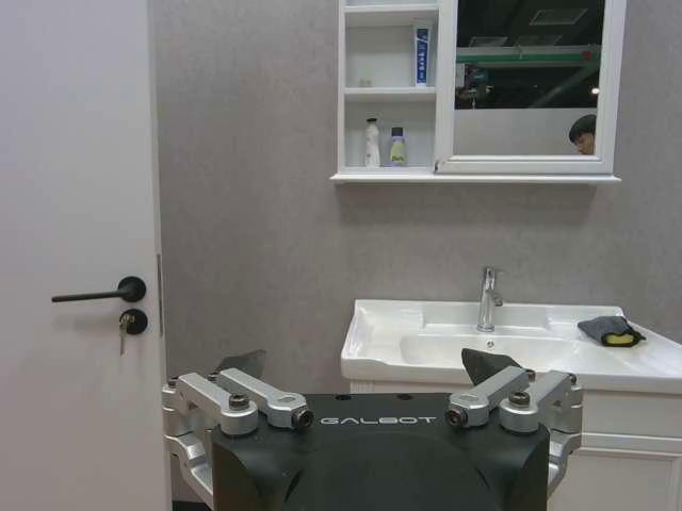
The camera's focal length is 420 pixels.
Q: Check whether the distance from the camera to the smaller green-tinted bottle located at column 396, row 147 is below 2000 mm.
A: Yes
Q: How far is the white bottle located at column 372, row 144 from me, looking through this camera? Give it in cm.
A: 123.3 cm
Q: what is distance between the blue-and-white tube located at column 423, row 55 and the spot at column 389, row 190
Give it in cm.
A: 39.4 cm
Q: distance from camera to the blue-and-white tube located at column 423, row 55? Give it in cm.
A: 119.6 cm
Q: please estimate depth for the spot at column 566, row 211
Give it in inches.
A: 49.0 in
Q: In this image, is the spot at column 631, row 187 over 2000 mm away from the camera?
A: No
